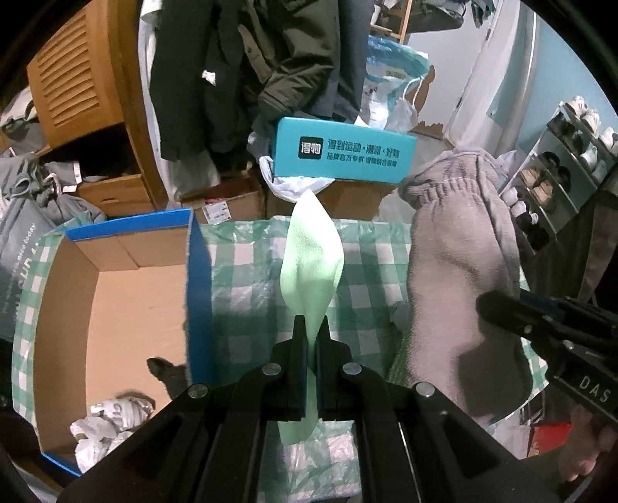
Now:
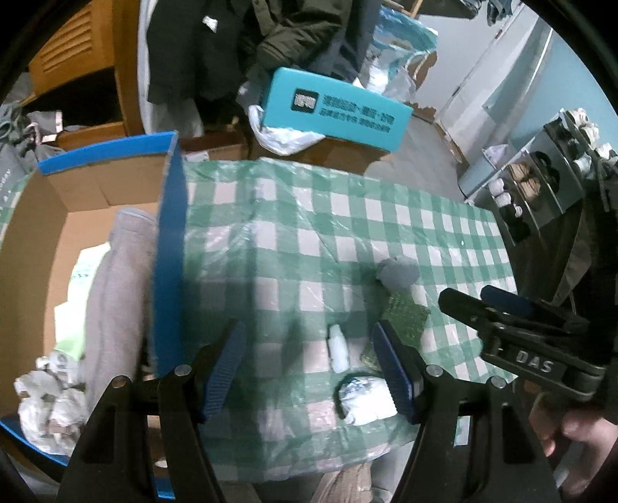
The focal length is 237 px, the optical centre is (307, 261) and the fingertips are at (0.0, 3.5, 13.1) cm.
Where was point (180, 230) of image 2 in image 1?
[206, 292]
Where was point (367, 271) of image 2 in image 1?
[380, 315]
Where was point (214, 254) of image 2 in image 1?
[238, 312]
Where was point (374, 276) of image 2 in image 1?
[388, 319]
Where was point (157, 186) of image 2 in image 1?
[181, 253]
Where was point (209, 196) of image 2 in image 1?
[230, 257]
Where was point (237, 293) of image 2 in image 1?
[262, 348]
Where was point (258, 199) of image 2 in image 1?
[274, 259]
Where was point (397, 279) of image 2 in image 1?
[408, 319]
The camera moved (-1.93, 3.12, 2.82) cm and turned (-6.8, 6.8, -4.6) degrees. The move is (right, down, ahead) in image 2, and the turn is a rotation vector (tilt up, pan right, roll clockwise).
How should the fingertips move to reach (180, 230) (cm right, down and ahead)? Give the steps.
In image 1: (206, 292)
Lens distortion: too large to triangulate
Depth by eye ~ 23.0 cm
Right of the camera ~ -13.9 cm
Down from the camera ~ -3.4 cm
Offset = (right, down, depth) - fingertips = (-13.9, -3.4, 23.0) - (0.0, 3.5, 13.1) = (-13.9, -6.9, 9.9) cm
Between the fingers? no
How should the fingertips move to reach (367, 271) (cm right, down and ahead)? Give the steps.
In image 1: (380, 315)
Lens distortion: too large to triangulate
Depth by eye ~ 31.5 cm
Right of the camera = (x - centre x) * depth / focal length = (367 - 307) * 31.5 / 237 = 8.0 cm
Down from the camera = (y - centre y) * depth / focal length = (271 - 261) * 31.5 / 237 = 1.3 cm
Offset = (right, down, depth) - fingertips = (8.0, 1.3, 31.5) - (0.0, 3.5, 13.1) = (8.0, -2.2, 18.4) cm
Between the fingers? no
